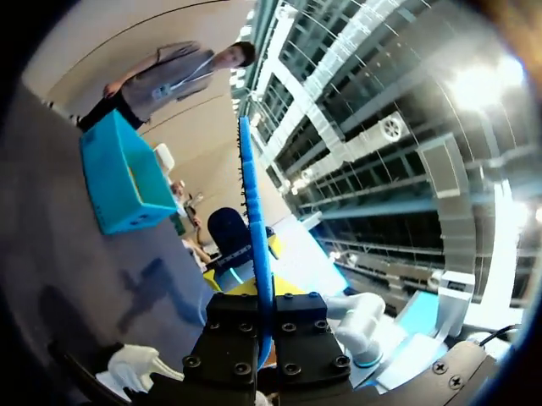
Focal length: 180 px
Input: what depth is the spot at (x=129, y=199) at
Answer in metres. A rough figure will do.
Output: 0.31 m
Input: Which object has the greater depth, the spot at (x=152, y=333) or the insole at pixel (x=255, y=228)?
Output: The spot at (x=152, y=333)
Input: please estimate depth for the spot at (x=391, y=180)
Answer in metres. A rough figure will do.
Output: 3.90 m
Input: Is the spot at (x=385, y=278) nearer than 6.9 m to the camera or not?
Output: Yep
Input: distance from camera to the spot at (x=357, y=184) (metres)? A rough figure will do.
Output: 5.00 m
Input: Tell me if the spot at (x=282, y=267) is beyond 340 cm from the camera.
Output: Nope
